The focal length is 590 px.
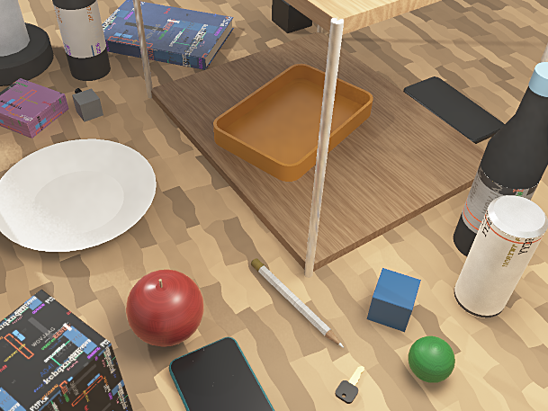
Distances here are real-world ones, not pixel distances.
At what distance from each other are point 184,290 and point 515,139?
0.342 meters

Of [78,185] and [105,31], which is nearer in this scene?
[78,185]

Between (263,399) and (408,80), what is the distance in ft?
1.880

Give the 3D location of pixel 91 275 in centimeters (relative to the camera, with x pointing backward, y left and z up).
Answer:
(-63.8, 19.8, -7.6)

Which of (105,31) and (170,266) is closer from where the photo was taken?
(170,266)

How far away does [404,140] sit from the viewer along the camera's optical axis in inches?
31.17

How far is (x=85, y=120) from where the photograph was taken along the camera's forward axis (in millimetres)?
822

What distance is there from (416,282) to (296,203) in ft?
0.587

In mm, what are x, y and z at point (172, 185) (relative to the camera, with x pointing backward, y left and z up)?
(-739, 127, 25)

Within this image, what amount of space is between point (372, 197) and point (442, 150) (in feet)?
0.448

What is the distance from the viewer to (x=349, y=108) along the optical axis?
0.834m

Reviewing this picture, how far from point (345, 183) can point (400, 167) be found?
79 mm

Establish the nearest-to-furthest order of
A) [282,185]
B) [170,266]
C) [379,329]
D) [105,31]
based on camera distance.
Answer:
[379,329], [170,266], [282,185], [105,31]

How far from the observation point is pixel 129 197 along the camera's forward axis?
0.713m

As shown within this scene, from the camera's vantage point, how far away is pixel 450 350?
21.42 inches

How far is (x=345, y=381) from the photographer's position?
556 millimetres

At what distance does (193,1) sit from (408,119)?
1.590ft

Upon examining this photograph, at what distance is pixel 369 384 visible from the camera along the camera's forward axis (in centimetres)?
55.9

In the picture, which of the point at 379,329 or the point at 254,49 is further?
the point at 254,49

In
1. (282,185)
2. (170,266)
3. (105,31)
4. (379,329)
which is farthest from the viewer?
(105,31)

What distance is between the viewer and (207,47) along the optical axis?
0.927 m

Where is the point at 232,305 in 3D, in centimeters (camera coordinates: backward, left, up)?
(-61.7, 4.3, -10.5)

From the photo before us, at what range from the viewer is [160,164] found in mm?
766
